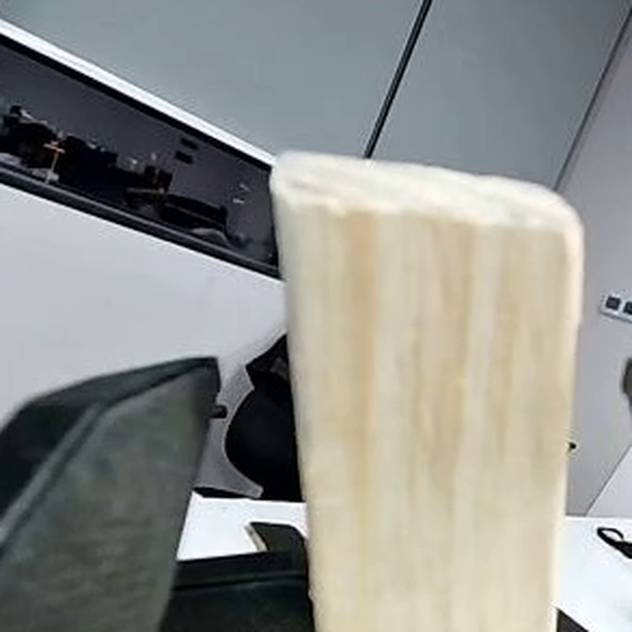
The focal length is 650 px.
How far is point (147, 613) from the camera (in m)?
0.082
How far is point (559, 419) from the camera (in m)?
0.093
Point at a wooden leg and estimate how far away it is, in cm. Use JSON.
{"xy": [432, 279], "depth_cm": 8.6}
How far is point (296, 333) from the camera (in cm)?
8.7
